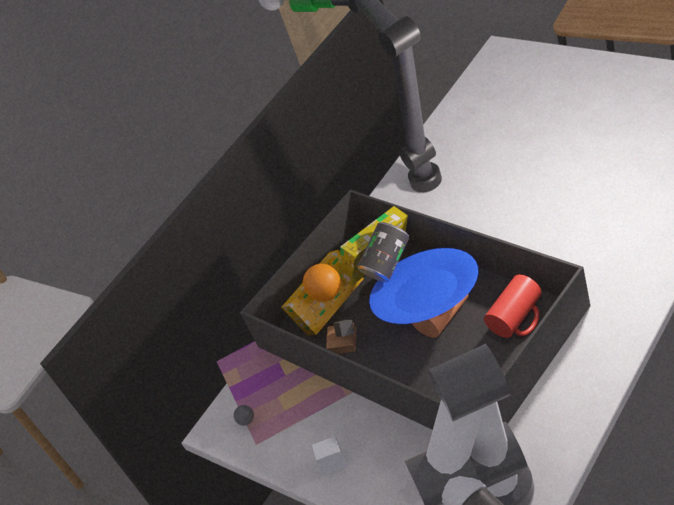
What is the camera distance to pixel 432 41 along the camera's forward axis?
4529 mm

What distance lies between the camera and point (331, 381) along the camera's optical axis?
225.2 centimetres

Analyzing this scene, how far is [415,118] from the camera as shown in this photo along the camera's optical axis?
2399mm

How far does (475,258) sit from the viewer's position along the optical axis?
2.335 m

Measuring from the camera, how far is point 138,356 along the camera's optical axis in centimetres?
260.0

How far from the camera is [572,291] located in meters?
2.113

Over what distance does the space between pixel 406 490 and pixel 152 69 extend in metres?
3.391

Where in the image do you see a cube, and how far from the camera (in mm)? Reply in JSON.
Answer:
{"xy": [343, 328], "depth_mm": 2262}

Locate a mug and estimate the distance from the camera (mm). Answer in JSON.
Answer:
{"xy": [514, 307], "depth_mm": 2138}

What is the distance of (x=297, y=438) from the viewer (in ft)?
7.157

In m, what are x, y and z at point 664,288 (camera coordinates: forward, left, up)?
(2.179, -0.661, -0.073)

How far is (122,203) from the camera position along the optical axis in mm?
4370

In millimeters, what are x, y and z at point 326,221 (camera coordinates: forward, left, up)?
(2430, 23, 69)

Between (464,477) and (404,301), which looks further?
(404,301)

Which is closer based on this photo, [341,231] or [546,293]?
[546,293]

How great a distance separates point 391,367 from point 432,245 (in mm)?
326

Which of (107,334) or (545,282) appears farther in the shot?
(107,334)

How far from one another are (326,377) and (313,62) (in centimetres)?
99.5

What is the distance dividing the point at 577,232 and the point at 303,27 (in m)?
1.893
